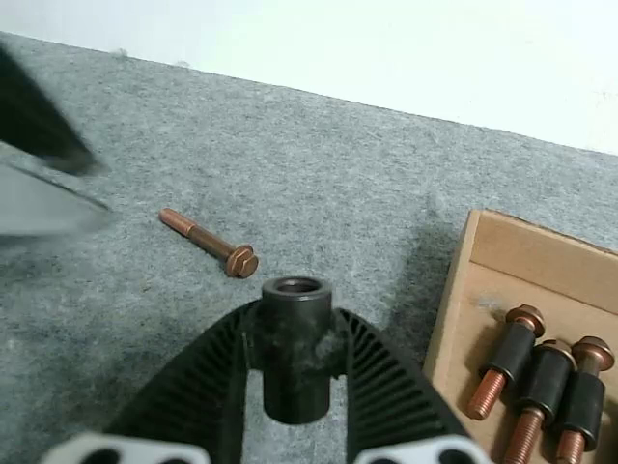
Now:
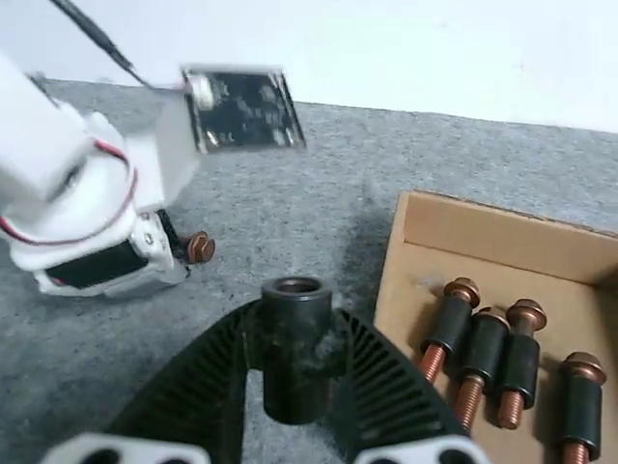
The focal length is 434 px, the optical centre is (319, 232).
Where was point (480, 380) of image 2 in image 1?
[540, 414]
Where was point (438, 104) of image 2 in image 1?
[510, 123]
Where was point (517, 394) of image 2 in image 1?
[578, 435]
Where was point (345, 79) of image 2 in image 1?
[417, 87]
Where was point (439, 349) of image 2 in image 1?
[499, 376]
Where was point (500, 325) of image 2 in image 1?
[565, 359]
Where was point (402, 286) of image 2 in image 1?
[462, 305]
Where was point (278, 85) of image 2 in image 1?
moved
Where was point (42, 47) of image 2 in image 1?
[128, 26]
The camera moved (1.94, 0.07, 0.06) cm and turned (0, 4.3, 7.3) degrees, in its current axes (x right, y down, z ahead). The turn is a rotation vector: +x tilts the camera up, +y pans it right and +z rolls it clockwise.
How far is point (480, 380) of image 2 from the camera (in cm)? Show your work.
Match in image 1: (540, 414)
Lens distortion: small
Corrected for the turn = (540, 414) rotated by (0, -4.3, -7.3) degrees = (521, 381)
Parallax in x = 521 − 480 = 41 px
Pixels from centre = 521 − 319 = 202 px
Depth = (focal length × move right − pixels from centre × move ahead) / parallax = (434 × 1.94 − 202 × 0.06) / 41 = (841.96 − 12.12) / 41 = 829.84 / 41 = 20.2 cm
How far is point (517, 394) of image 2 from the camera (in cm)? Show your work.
Match in image 1: (578, 435)
Lens distortion: small
Corrected for the turn = (578, 435) rotated by (0, -4.3, -7.3) degrees = (558, 395)
Parallax in x = 558 − 517 = 41 px
Pixels from centre = 558 − 319 = 239 px
Depth = (focal length × move right − pixels from centre × move ahead) / parallax = (434 × 1.94 − 239 × 0.06) / 41 = (841.96 − 14.34) / 41 = 827.62 / 41 = 20.2 cm
